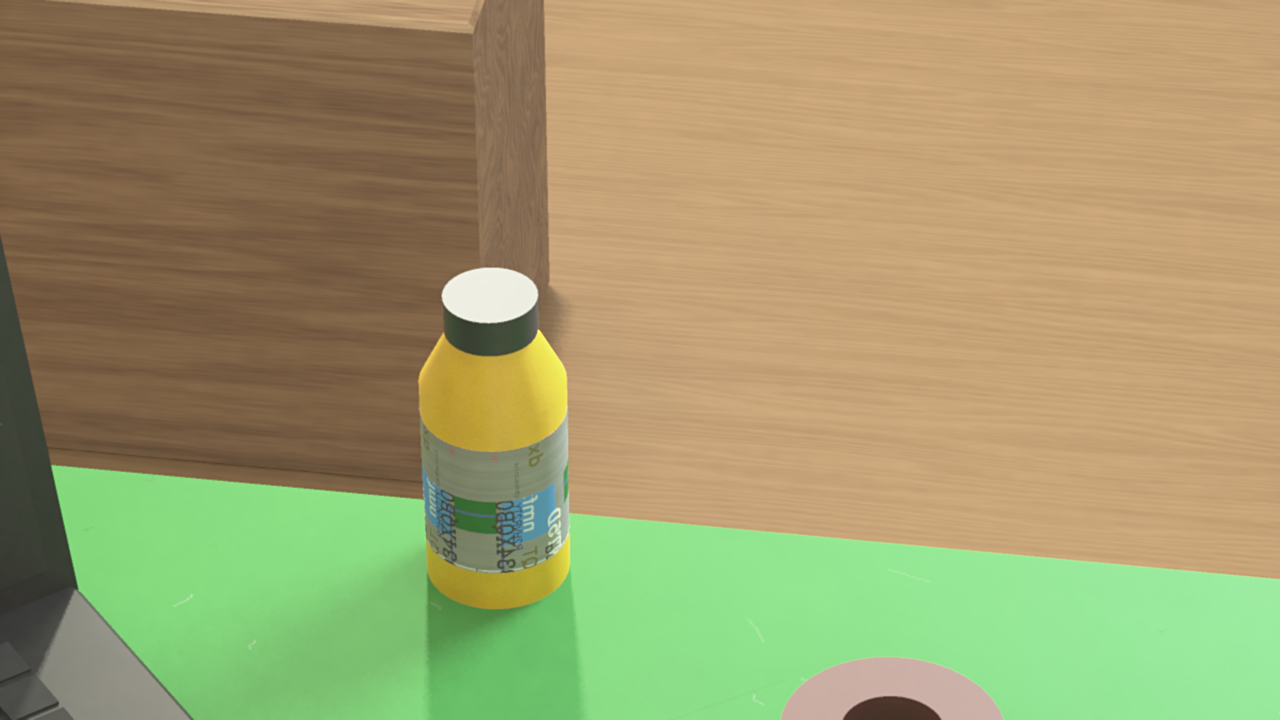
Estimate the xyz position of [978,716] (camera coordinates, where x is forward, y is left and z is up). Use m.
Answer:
(1.204, -0.104, -0.109)

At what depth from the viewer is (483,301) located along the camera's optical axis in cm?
122.9

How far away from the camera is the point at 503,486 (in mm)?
1247

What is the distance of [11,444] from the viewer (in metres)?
1.240

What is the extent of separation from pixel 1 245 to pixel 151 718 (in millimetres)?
154

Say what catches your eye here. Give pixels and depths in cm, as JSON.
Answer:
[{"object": "bottle", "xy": [494, 447], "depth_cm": 123.8}]

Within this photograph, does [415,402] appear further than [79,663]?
Yes

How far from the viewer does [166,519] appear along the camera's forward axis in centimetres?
131.5

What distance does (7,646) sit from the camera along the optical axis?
1.242 m

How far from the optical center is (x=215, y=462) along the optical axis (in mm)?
2810

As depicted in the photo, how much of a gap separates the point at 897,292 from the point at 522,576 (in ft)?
5.695

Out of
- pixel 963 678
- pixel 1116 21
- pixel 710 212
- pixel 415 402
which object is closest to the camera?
pixel 963 678

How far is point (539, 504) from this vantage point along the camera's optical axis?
125.7 centimetres

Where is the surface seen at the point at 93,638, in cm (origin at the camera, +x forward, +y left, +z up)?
(124.6, 17.3, -8.8)

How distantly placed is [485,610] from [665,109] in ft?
6.375

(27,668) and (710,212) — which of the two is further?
(710,212)

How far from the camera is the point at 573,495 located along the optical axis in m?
2.785

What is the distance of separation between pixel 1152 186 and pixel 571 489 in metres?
0.596
